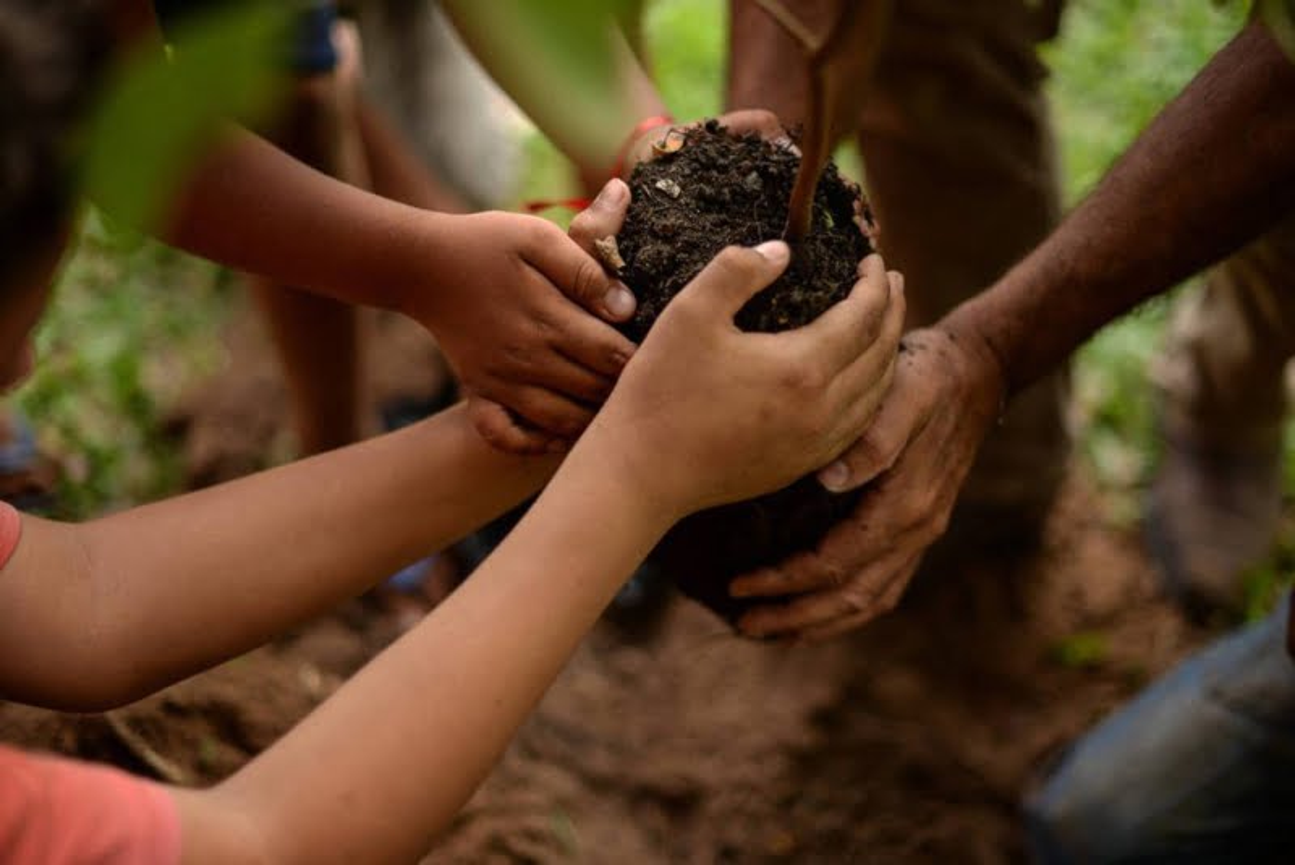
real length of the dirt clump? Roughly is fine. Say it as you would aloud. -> twenty-one centimetres
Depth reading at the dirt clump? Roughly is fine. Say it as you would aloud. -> seventy-nine centimetres
